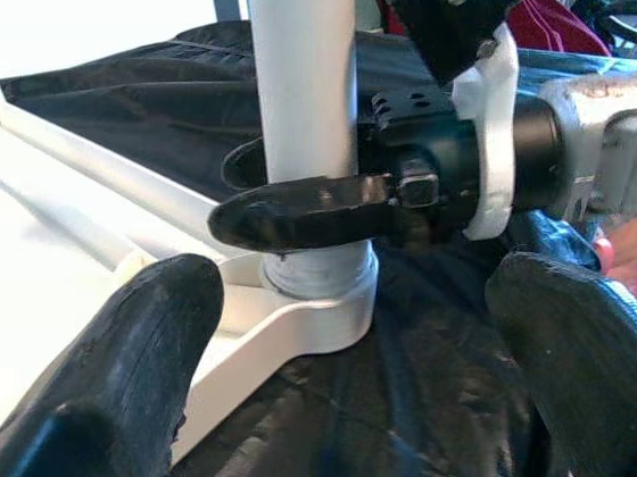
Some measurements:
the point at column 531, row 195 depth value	18.4 centimetres.
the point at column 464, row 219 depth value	18.1 centimetres.
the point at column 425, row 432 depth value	18.1 centimetres.
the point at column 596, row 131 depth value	16.6 centimetres.
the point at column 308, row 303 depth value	20.8 centimetres.
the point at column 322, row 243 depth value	18.0 centimetres.
